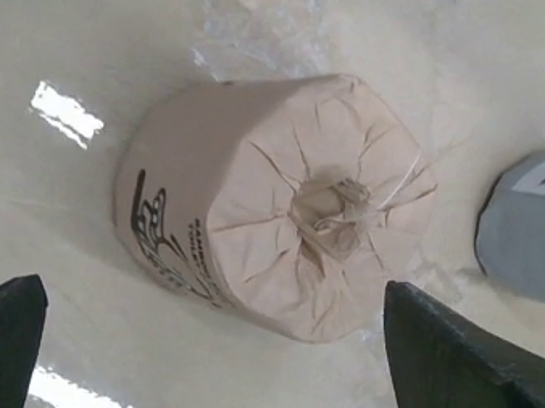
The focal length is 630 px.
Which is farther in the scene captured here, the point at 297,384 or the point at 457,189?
the point at 457,189

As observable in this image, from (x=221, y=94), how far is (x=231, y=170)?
6.2cm

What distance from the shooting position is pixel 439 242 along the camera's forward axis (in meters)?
0.425

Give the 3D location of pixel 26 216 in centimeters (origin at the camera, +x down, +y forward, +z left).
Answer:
(0.6, 29.5, 11.8)

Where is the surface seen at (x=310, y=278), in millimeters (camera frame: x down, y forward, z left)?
(28, 242, -14)

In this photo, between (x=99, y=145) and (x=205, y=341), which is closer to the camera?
(x=99, y=145)

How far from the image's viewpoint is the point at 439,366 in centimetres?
10.9

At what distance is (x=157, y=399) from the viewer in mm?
340

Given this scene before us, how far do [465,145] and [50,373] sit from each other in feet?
0.965

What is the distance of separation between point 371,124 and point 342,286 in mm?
65

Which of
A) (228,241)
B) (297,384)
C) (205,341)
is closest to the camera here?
(228,241)

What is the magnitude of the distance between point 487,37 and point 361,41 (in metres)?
0.104

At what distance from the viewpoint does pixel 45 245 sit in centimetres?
30.1

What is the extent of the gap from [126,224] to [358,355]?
18.4 centimetres

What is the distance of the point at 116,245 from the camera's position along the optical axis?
0.319m

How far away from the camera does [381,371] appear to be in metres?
0.414

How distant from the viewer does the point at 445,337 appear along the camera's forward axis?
107 millimetres

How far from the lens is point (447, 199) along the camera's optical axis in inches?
16.73

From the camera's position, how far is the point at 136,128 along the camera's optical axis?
316mm

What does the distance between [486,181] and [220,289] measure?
0.898 ft

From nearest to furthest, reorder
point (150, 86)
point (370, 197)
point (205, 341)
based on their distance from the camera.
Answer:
point (370, 197), point (150, 86), point (205, 341)

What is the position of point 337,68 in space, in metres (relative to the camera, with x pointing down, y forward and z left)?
(-0.080, 0.370, -0.038)
